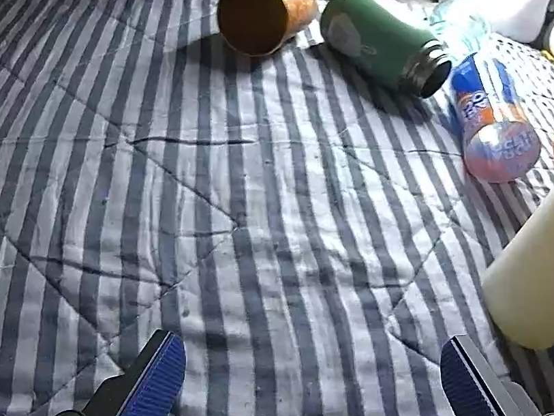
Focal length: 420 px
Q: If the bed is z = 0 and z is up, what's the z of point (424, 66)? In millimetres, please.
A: 42 mm
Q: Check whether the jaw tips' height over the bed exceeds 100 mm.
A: no
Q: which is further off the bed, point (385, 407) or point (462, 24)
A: point (462, 24)
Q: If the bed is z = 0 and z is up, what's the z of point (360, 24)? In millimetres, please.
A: 47 mm
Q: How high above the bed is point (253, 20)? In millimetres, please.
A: 29 mm
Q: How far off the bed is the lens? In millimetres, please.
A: 199 mm
